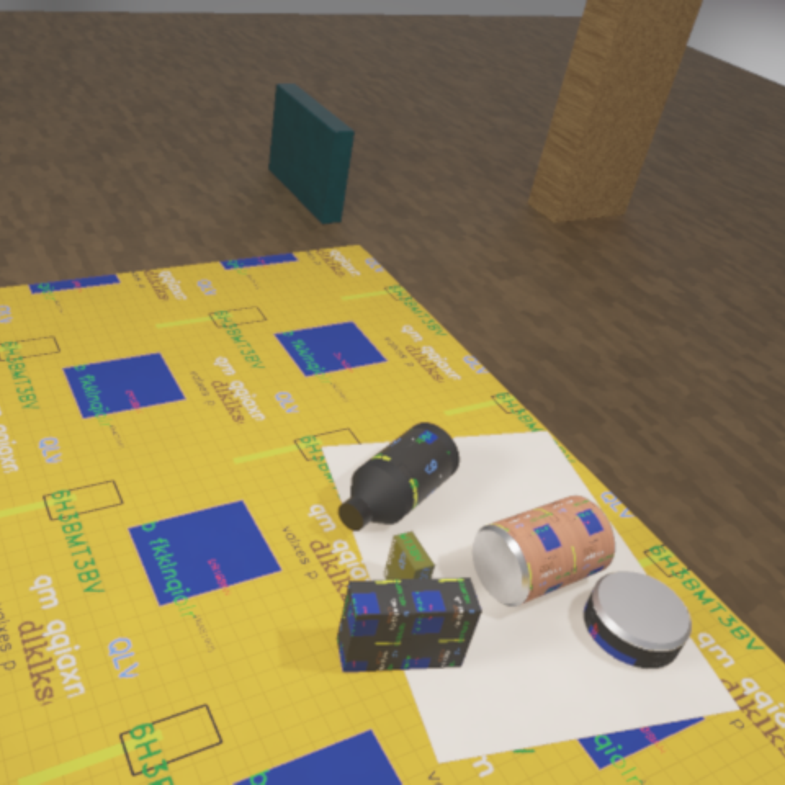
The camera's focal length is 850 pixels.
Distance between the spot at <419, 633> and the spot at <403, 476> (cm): 16.7 centimeters
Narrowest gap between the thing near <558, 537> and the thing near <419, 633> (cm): 5.6 centimeters
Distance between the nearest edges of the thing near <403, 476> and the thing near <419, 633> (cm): 9.7 centimeters
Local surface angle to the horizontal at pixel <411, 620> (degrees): 88 degrees
